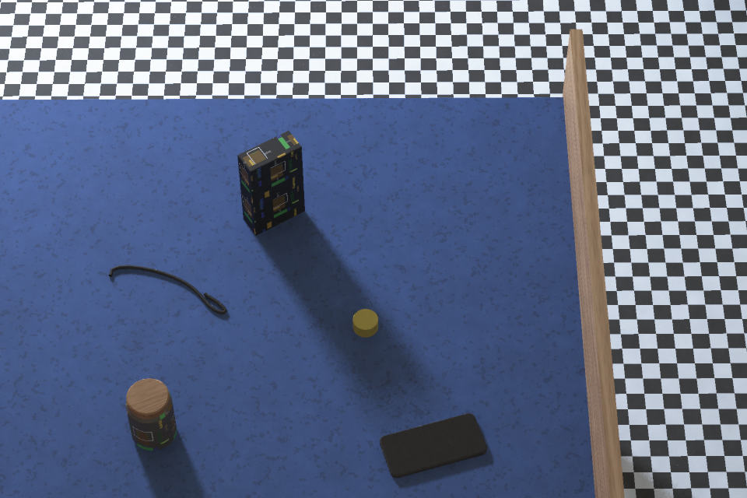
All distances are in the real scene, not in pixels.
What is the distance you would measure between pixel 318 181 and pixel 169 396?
52.1 centimetres

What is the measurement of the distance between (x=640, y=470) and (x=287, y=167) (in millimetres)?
1226

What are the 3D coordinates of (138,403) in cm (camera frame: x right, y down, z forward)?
(-33.4, 21.9, 278.8)

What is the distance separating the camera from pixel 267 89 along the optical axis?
4470 mm

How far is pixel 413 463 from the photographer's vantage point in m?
2.84

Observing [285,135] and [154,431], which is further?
[285,135]

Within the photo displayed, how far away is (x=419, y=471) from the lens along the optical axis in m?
2.83

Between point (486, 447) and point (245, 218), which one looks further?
point (245, 218)

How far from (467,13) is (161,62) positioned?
0.72m

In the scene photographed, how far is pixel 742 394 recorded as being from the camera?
398.1 cm

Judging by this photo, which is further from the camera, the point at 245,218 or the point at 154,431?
the point at 245,218

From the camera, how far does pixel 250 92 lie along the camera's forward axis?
4.47 m

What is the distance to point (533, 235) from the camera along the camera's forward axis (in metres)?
3.09

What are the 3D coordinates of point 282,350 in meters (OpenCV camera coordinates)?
(-0.137, 0.153, 2.963)

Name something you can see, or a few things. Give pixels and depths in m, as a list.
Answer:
- jar (151, 414): 2.779 m
- phone (433, 445): 2.854 m

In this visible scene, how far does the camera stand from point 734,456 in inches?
153.32

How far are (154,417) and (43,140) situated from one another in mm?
635

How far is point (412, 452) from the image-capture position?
2847mm
